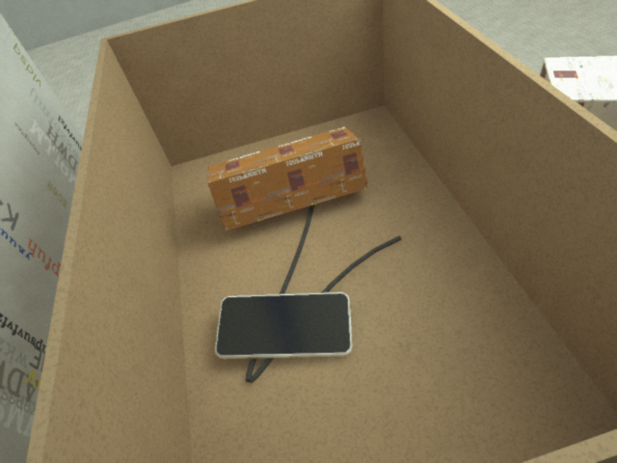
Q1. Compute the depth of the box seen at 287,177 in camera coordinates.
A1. approximately 54.2 centimetres

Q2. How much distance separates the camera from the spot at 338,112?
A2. approximately 72.0 centimetres

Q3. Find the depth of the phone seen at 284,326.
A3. approximately 45.9 centimetres

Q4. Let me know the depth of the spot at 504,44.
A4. approximately 209.3 centimetres

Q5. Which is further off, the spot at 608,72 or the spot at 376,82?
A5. the spot at 376,82

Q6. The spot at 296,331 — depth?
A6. approximately 45.5 centimetres

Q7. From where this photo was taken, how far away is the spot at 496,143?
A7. approximately 43.1 centimetres

